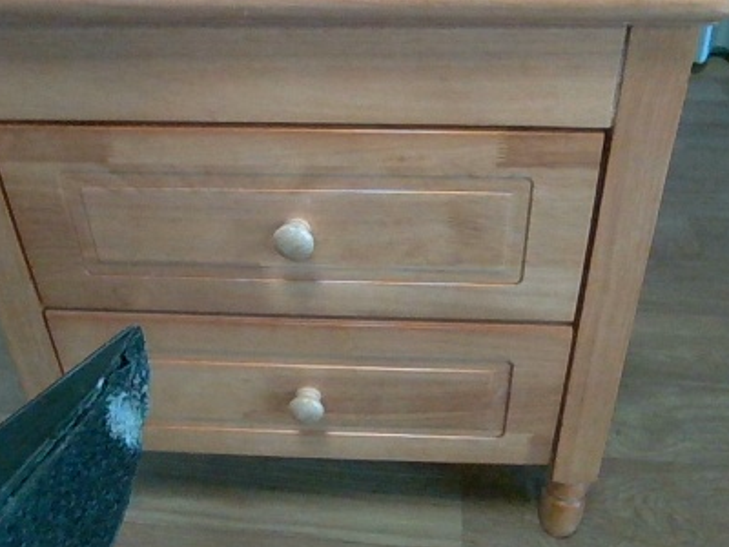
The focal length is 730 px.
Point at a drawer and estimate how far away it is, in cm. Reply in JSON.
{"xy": [418, 223], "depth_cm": 45.4}
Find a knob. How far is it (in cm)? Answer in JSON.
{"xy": [292, 237], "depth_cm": 44.3}
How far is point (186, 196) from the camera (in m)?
0.453
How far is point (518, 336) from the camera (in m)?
0.500
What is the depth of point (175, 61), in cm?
40.6
